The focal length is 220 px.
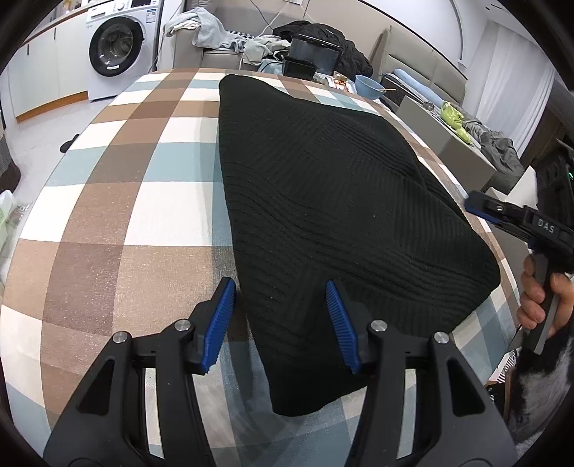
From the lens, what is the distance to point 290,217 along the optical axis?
160mm

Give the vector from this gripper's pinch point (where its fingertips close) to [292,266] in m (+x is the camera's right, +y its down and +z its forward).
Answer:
(0.009, -0.011, 0.007)

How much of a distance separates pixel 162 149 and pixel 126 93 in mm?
261

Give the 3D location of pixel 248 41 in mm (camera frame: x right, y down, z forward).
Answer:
(-210, -1305, 1122)

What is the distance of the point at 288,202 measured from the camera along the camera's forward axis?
0.549ft

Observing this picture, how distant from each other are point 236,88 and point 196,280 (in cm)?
25.7

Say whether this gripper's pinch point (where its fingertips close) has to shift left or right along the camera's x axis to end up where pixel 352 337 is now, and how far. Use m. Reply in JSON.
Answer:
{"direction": "right", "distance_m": 0.028}

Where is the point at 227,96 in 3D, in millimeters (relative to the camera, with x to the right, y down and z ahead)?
(-67, -171, 245)

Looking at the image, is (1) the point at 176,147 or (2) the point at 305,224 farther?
(1) the point at 176,147

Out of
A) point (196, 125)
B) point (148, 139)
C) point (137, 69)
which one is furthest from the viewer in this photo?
point (137, 69)

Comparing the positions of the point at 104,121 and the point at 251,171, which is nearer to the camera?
the point at 251,171

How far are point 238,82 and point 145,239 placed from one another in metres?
0.257

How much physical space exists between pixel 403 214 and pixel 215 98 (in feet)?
1.111

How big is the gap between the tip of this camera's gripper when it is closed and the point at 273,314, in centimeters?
1.9

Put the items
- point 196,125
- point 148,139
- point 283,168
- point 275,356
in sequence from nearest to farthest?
point 275,356 → point 283,168 → point 148,139 → point 196,125

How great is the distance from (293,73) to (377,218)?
94.4 cm

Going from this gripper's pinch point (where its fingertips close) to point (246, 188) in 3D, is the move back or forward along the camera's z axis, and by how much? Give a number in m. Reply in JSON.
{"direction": "forward", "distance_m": 0.031}

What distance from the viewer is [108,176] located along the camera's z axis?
0.553ft

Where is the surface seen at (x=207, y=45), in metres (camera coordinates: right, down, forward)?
(-0.473, -1.214, 1.029)

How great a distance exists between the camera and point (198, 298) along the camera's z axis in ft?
0.428

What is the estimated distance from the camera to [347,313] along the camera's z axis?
8.6 centimetres

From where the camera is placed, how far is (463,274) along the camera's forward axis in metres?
0.165

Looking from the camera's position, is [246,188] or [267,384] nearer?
[267,384]

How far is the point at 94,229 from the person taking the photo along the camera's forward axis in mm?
134

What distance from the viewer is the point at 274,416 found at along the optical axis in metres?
0.095

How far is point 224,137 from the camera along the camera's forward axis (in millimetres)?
195

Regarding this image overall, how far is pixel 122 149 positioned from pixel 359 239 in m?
0.265
